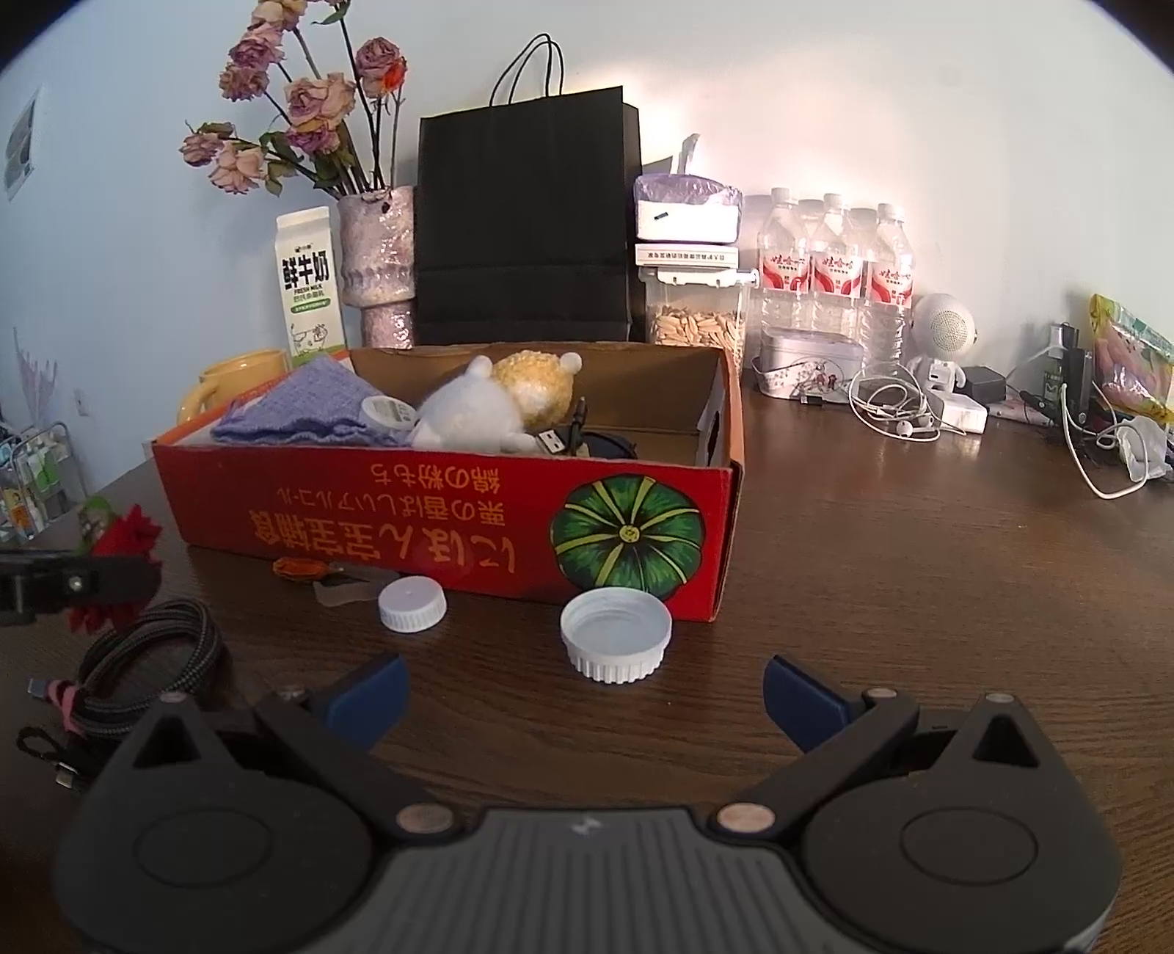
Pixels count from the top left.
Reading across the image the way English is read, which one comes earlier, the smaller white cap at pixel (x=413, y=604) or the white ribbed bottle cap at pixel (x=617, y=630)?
The smaller white cap
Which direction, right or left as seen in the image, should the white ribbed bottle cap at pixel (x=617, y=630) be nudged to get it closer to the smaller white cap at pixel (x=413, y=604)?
Left
